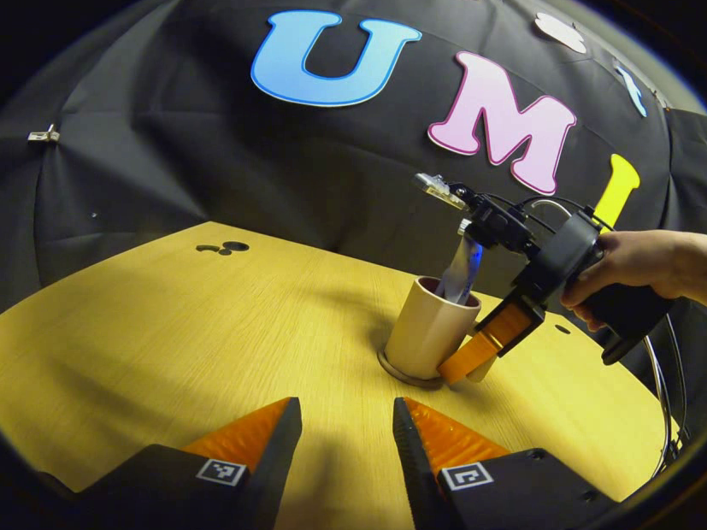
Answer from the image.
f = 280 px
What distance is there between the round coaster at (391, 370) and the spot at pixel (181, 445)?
In the real scene, the round coaster at (391, 370) and the spot at pixel (181, 445) are separated by 22.0 cm, point to point.

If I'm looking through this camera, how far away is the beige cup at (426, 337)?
Along the camera's viewing axis, the beige cup at (426, 337) is 25.8 cm out.

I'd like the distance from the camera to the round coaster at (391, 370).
From where the picture was taken, the round coaster at (391, 370) is about 26.9 cm away.

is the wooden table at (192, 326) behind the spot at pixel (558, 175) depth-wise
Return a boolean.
false

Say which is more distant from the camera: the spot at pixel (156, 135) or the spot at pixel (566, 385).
Out of the spot at pixel (156, 135) and the spot at pixel (566, 385), the one further from the camera is the spot at pixel (156, 135).

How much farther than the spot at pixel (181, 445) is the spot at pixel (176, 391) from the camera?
The range offset of the spot at pixel (176, 391) beyond the spot at pixel (181, 445) is 4.5 cm.

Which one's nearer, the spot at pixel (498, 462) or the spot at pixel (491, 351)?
The spot at pixel (498, 462) and the spot at pixel (491, 351) differ in depth, and the closer of them is the spot at pixel (498, 462).

